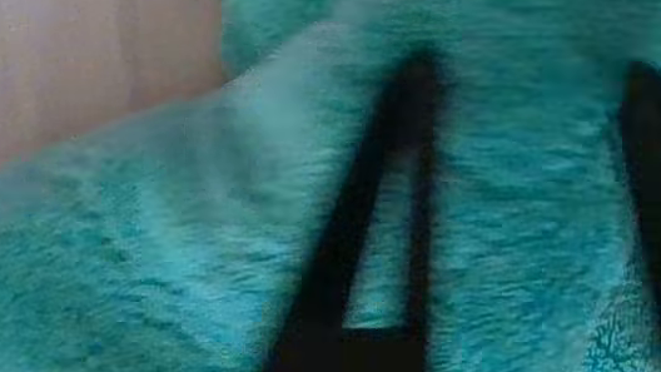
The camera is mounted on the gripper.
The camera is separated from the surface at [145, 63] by 18.0 centimetres.
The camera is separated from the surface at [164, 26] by 18.0 centimetres.
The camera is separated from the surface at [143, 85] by 18.0 centimetres.
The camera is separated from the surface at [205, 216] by 14.1 centimetres.
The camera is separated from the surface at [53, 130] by 18.0 centimetres.
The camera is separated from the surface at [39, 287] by 14.8 centimetres.
